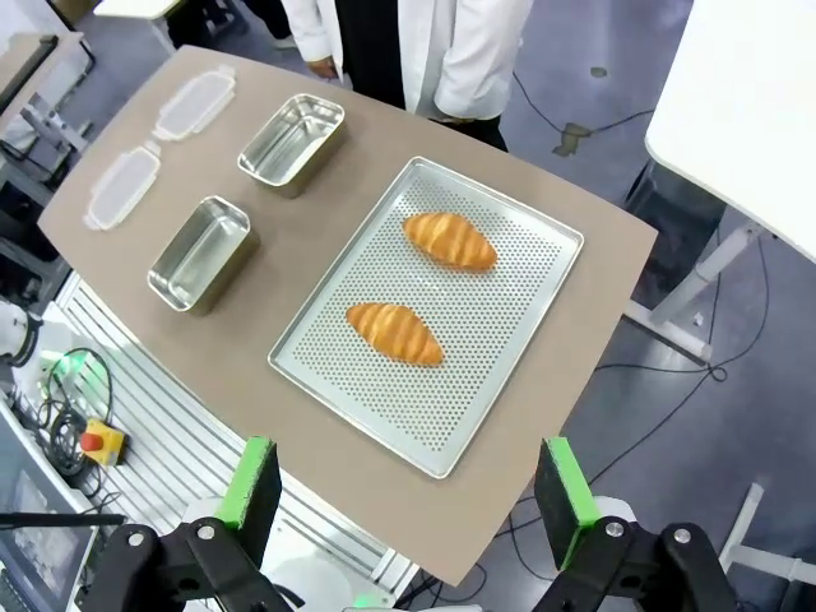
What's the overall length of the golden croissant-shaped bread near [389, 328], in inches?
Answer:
Maybe 4.9in.
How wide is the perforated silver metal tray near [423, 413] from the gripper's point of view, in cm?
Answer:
I'd say 30.8cm.
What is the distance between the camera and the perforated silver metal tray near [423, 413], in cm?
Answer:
Roughly 61.0cm from the viewpoint.
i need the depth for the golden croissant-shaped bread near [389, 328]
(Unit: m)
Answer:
That's 0.604m.
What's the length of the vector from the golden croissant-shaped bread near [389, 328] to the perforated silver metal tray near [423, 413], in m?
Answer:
Approximately 0.124m.
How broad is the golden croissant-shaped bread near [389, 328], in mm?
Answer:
The golden croissant-shaped bread near [389, 328]: about 66mm.
